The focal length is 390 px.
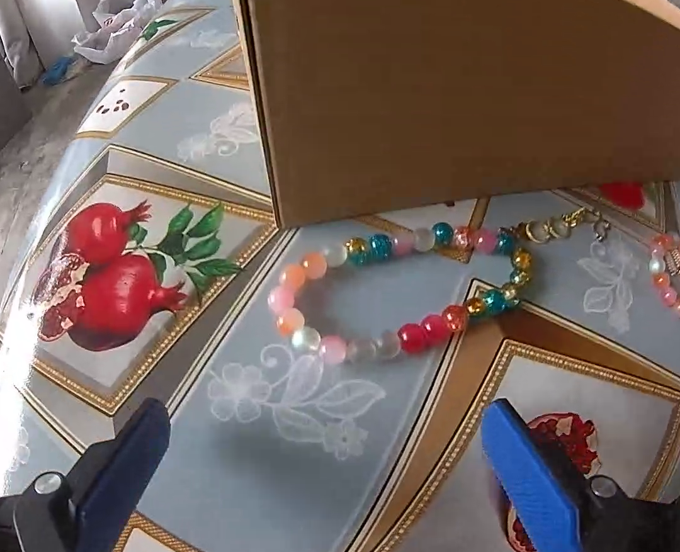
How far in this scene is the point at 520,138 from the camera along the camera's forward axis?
0.488 feet

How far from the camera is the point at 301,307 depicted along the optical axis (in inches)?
5.55

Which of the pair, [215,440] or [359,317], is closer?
[215,440]

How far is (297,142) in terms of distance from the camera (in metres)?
0.121

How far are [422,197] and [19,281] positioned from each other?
0.662 ft

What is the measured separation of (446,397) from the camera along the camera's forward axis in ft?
0.411

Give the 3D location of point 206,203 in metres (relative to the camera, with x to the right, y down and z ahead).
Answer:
(-0.060, -0.034, 0.167)

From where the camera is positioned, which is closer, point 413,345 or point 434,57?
point 434,57

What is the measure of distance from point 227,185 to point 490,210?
0.123 m

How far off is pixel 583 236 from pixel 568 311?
0.159 feet

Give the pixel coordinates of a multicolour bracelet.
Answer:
(400, 291)

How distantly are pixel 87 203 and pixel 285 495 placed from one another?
0.168 meters

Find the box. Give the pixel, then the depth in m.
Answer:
(453, 83), 0.120 m

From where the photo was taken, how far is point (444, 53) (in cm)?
10.9

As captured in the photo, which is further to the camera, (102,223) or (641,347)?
(102,223)

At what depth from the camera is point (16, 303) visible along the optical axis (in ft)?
0.459

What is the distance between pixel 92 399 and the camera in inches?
4.67

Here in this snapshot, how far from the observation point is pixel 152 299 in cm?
14.1

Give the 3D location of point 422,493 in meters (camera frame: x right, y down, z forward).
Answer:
(0.027, 0.070, 0.109)

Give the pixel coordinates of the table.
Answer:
(384, 505)
